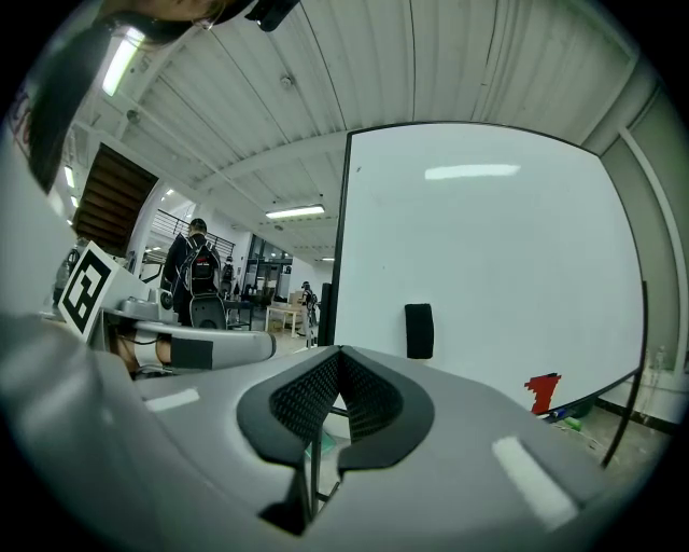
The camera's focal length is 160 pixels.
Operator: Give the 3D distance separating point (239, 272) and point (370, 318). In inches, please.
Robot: 190.7 in
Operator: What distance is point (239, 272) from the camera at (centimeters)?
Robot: 412.3 cm
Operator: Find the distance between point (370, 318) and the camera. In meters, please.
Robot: 0.350 m
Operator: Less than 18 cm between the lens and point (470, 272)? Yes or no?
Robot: no
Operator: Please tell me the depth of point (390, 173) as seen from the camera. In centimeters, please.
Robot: 40.5 cm
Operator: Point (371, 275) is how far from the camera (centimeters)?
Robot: 36.9 cm
